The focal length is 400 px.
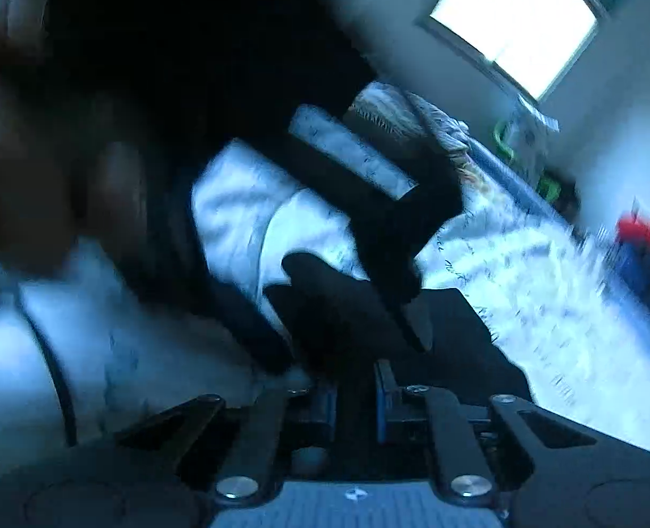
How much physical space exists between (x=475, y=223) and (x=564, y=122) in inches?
101.87

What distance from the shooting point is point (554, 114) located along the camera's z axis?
7.617 ft

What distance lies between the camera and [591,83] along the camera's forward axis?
2.188 metres

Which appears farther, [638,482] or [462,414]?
[462,414]

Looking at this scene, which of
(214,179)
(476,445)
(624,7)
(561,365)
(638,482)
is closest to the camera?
(638,482)

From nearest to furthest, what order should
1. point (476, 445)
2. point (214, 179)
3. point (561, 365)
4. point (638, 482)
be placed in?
point (638, 482), point (476, 445), point (214, 179), point (561, 365)

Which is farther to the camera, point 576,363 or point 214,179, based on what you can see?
point 576,363

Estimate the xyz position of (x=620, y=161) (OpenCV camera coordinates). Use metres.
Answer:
(2.044, -0.747, 2.158)

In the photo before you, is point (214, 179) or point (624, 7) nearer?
point (214, 179)

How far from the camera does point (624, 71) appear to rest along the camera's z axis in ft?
6.936

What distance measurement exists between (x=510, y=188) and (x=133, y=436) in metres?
1.406

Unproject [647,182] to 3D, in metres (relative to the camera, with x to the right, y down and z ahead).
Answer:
(2.102, -0.570, 1.952)

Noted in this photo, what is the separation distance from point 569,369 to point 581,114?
2852 mm

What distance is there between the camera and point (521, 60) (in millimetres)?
2082

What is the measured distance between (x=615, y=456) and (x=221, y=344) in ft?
0.493

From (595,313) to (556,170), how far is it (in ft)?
7.886

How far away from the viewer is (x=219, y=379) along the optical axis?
15.4cm

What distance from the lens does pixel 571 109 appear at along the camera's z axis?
7.569 feet

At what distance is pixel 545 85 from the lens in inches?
86.70

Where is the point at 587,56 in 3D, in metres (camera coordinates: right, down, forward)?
(1.783, -1.483, 2.053)

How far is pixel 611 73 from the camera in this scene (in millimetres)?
2131

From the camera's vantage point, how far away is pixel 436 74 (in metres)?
2.047

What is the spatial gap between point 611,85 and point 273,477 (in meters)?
3.318
